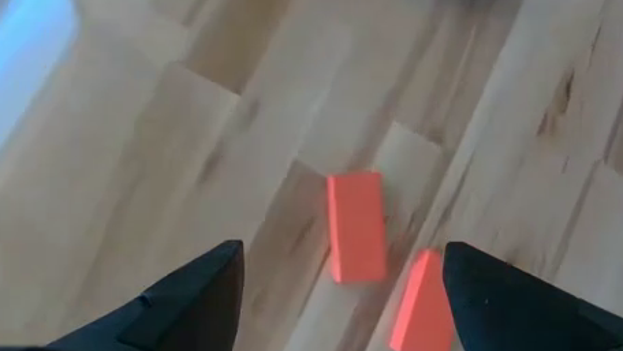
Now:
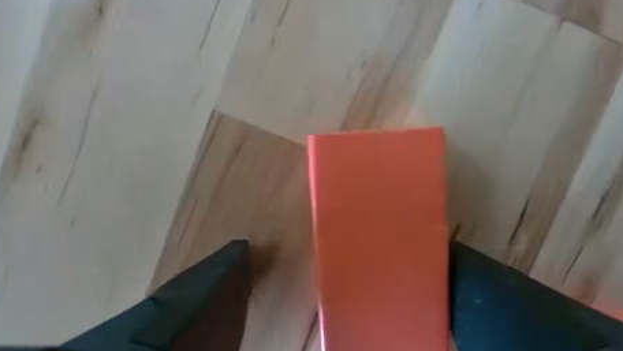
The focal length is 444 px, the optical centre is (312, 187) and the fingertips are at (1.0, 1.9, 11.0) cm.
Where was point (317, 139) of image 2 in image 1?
[334, 178]
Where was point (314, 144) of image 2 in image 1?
[333, 180]
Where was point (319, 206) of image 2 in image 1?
[335, 210]
